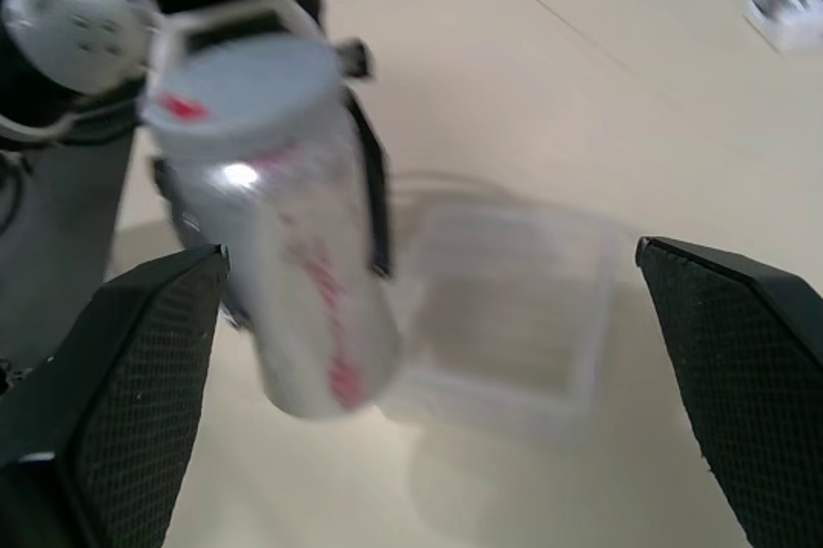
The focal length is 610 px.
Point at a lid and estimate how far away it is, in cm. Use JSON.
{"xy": [241, 97], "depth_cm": 14.0}
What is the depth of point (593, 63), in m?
0.47
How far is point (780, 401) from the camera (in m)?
0.07
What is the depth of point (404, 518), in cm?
23.0
